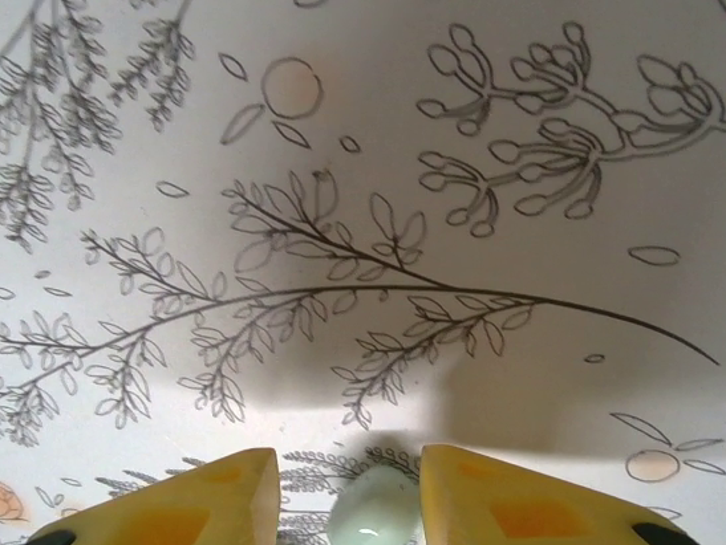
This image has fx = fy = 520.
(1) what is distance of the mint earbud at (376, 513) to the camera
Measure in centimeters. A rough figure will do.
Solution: 10cm
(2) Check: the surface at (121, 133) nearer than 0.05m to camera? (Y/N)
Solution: N
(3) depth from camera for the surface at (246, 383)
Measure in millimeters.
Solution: 103mm
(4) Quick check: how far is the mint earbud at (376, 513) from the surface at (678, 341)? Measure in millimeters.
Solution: 62mm
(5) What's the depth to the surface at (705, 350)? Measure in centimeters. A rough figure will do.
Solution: 8cm
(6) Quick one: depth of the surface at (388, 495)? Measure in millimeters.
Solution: 102mm
